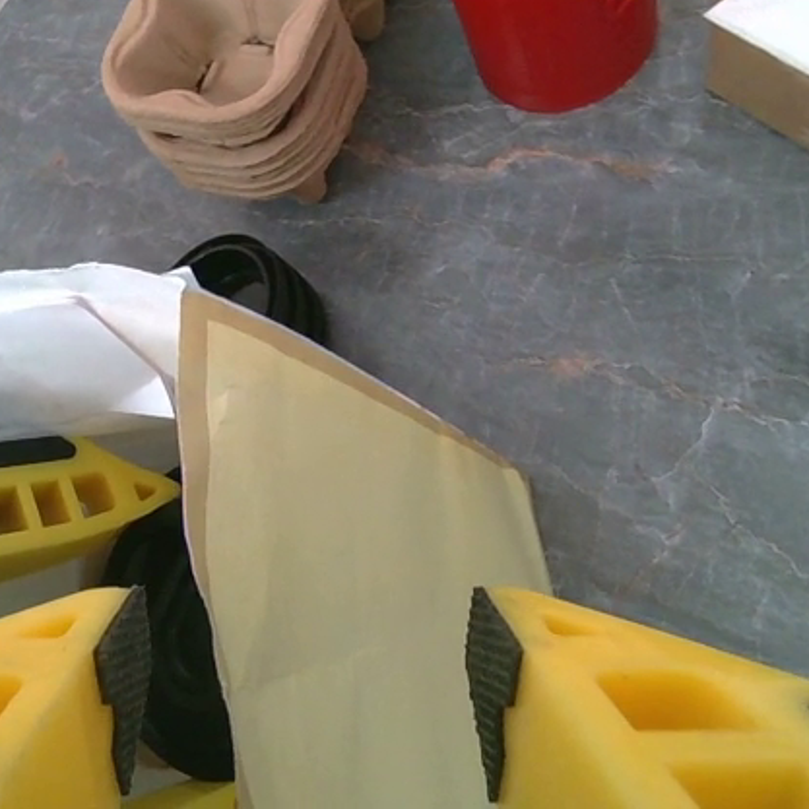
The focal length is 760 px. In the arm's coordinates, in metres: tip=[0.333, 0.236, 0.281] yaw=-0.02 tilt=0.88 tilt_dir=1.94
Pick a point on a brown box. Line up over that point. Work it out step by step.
Brown box: pixel (747, 76)
Where the gripper would land: (572, 609)
Error right in the image ≈ 0.100 m
Error up in the image ≈ 0.211 m
Image right, in the arm's axes = (cos(yaw), sin(yaw)) = (cos(-0.02), sin(-0.02)) = (1.000, -0.020)
Image up, in the arm's axes = (-sin(yaw), cos(yaw)) = (0.020, 1.000)
Move = error right * image right + error up * image up = 0.100 * (1.000, -0.020) + 0.211 * (0.020, 1.000) = (0.104, 0.209) m
Target = tip + move = (0.333, 0.236) + (0.104, 0.209) = (0.437, 0.445) m
Length of the move = sqrt(0.104^2 + 0.209^2) = 0.233 m
Lined up before moving (within 0.02 m)? 0.233 >= 0.02, so no
